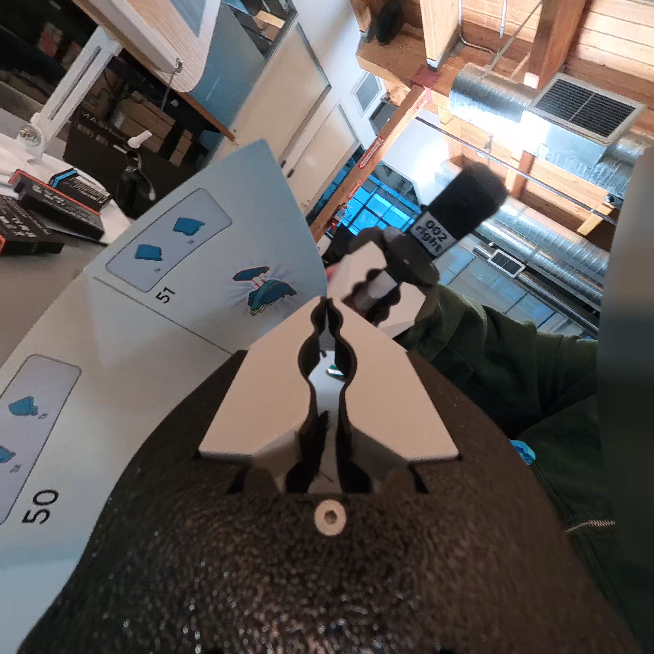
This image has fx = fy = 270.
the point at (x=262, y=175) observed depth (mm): 112
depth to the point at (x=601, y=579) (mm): 256
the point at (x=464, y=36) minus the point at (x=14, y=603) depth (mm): 3091
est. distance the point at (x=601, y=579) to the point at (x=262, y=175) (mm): 436
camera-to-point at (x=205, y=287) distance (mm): 121
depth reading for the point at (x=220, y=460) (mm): 63
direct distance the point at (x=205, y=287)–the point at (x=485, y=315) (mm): 447
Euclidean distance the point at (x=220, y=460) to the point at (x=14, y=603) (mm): 69
